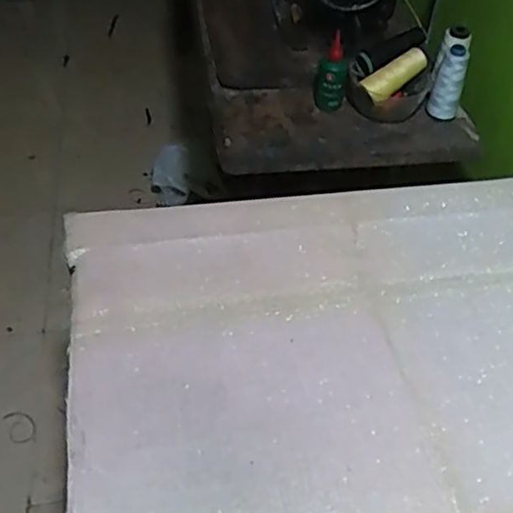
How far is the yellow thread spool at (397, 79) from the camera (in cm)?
95.1
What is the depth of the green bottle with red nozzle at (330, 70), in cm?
93.2
